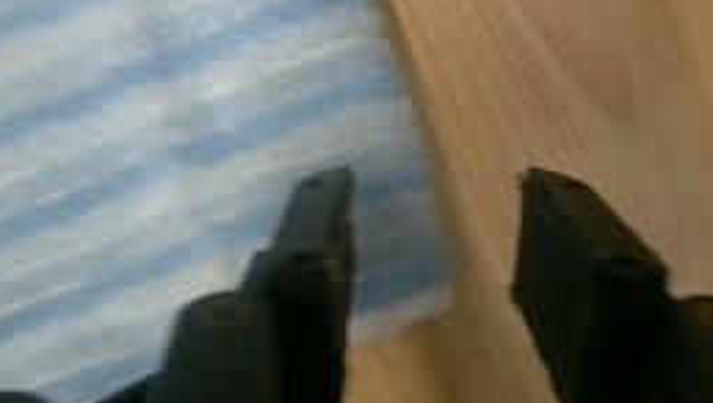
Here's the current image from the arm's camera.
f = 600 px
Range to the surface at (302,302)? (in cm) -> approx. 7.5 centimetres
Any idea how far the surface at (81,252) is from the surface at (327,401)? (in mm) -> approx. 83 millimetres
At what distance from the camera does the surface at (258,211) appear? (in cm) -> approx. 13.5 centimetres
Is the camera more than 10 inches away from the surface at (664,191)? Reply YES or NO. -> NO
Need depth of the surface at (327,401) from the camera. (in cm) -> approx. 7.8 centimetres
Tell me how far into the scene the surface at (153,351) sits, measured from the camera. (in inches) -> approx. 5.4 inches
